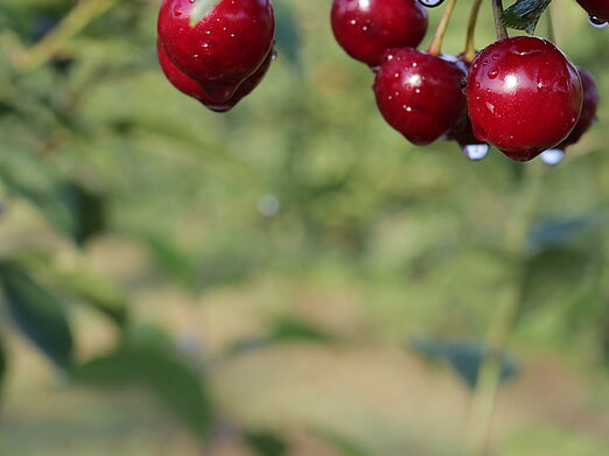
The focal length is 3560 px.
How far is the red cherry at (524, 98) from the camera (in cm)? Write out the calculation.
Edges: (524, 35), (524, 160)
Real size ≈ 2.2 cm
Size in pixels = 160 − 35 = 125 px
Depth = focal length × real size ÷ size in pixels = 3560 × 2.2 ÷ 125 = 62.7 cm
